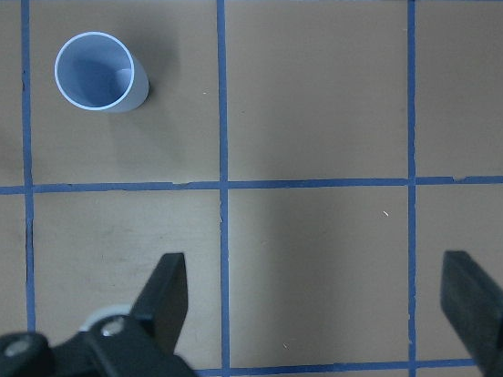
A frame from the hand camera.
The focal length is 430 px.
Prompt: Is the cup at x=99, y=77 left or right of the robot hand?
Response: Left

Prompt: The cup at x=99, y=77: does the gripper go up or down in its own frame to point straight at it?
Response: Up

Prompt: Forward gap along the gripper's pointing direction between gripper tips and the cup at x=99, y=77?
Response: About 36.3 cm

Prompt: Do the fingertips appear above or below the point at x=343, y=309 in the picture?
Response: Above

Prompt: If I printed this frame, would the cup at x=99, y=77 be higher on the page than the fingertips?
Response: Yes

